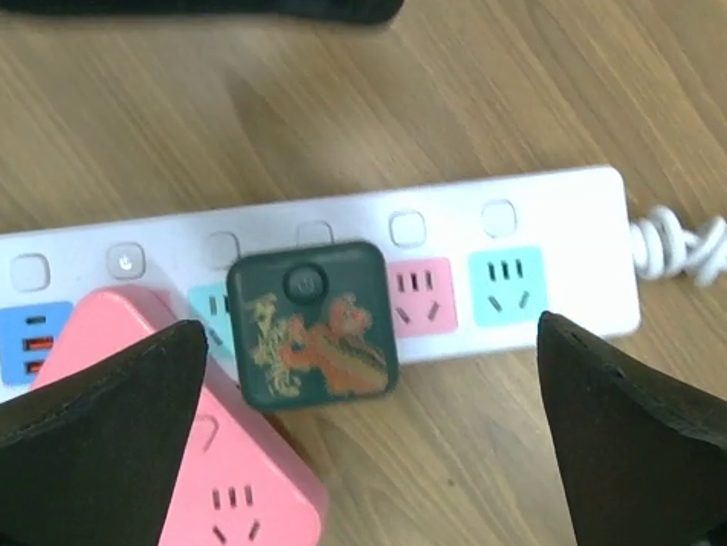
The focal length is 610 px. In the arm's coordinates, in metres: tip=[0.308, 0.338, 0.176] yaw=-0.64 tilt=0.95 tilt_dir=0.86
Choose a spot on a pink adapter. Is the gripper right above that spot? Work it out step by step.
Pink adapter: pixel (246, 500)
Spot straight below the gripper: (362, 321)
Offset right in the picture ≈ -0.044 m
Offset up in the picture ≈ -0.069 m
Picture right, in the arm's axes = (cos(yaw), sin(yaw)) = (cos(-0.64), sin(-0.64)) = (0.802, -0.597)
Picture up, in the arm's axes = (-sin(yaw), cos(yaw)) = (0.597, 0.802)
Move = offset right × picture right + offset up × picture up = -0.044 × (0.802, -0.597) + (-0.069) × (0.597, 0.802) = (-0.076, -0.029) m
Target = tip + move = (0.308, 0.338) + (-0.076, -0.029) = (0.232, 0.309) m
Distance to move = √((-0.076)² + (-0.029)²) = 0.081 m
Lined up (within 0.02 m)? 0.081 ≥ 0.02, so no
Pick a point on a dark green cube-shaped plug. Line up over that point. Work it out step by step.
Dark green cube-shaped plug: pixel (312, 308)
Spot straight below the gripper: (362, 321)
Offset right in the picture ≈ -0.017 m
Offset up in the picture ≈ 0.005 m
Picture right, in the arm's axes = (cos(yaw), sin(yaw)) = (cos(-0.64), sin(-0.64)) = (0.802, -0.597)
Picture up, in the arm's axes = (-sin(yaw), cos(yaw)) = (0.597, 0.802)
Move = offset right × picture right + offset up × picture up = -0.017 × (0.802, -0.597) + 0.005 × (0.597, 0.802) = (-0.011, 0.014) m
Target = tip + move = (0.308, 0.338) + (-0.011, 0.014) = (0.297, 0.352) m
Distance to move = √((-0.011)² + 0.014²) = 0.018 m
Already lined up (within 0.02 m)? 0.018 < 0.02, so yes
